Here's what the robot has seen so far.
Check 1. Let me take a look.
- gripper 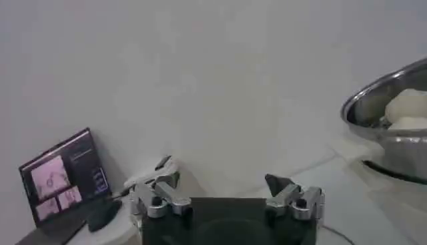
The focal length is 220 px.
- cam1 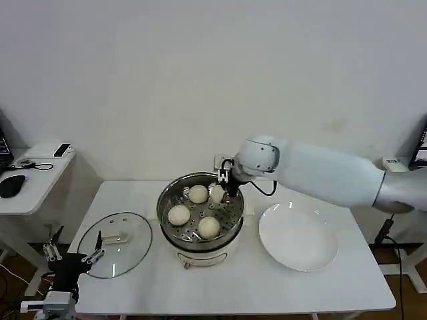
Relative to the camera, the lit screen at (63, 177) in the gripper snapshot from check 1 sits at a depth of 0.83 meters.
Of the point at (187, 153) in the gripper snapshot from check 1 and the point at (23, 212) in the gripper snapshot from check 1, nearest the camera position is the point at (187, 153) in the gripper snapshot from check 1.
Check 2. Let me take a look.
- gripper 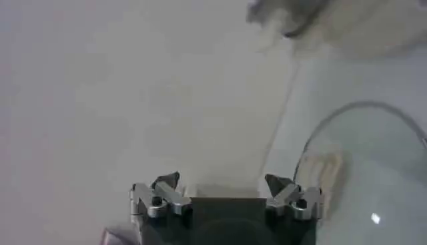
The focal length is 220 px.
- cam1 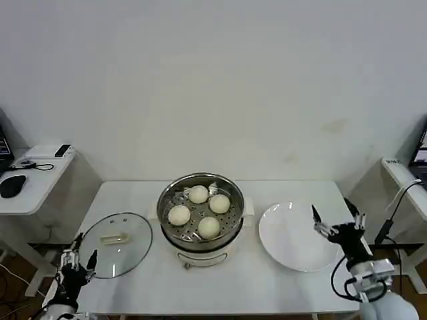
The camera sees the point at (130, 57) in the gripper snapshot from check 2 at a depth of 0.64 meters.
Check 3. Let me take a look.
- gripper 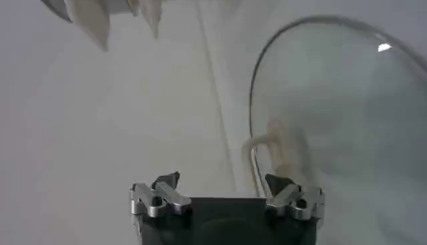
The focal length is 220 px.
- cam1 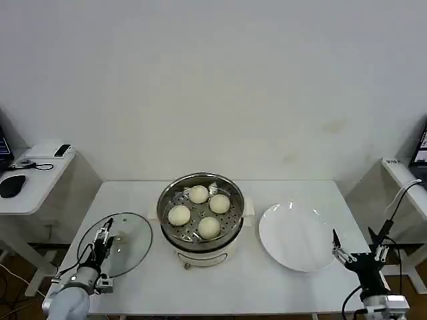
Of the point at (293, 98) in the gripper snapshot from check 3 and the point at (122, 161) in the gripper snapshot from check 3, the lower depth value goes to the point at (293, 98) in the gripper snapshot from check 3.
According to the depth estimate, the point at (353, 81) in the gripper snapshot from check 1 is 0.59 meters from the camera.
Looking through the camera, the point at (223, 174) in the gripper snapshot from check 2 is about 0.71 meters away.
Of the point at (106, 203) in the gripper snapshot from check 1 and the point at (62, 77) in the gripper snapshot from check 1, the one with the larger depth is the point at (62, 77) in the gripper snapshot from check 1.
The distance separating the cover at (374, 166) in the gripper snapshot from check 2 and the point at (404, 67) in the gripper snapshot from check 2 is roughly 0.14 meters.
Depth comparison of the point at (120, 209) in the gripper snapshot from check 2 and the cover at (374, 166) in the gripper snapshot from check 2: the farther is the point at (120, 209) in the gripper snapshot from check 2.
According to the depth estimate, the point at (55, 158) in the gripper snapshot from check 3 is 0.50 meters from the camera.
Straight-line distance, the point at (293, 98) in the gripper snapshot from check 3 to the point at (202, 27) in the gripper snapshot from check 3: 0.36 meters.
